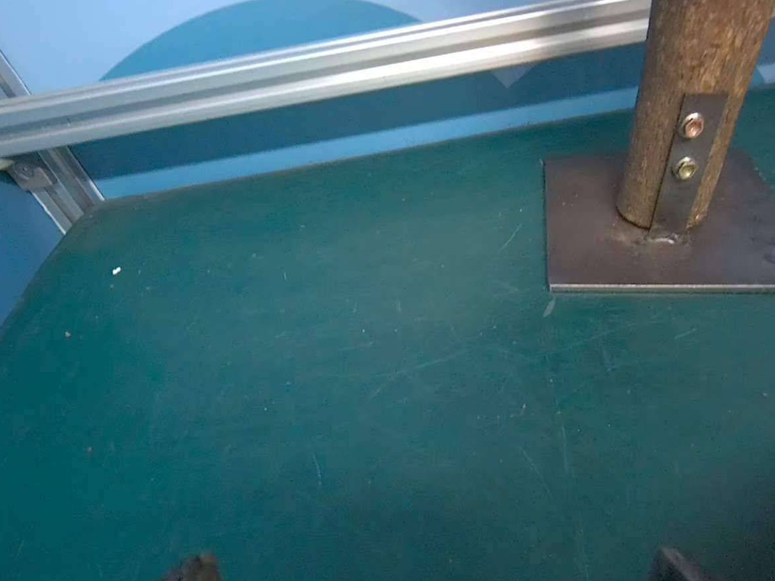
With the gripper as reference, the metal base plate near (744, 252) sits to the right.
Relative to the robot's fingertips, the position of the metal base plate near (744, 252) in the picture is higher.
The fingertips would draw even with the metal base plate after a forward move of 16.5 centimetres.
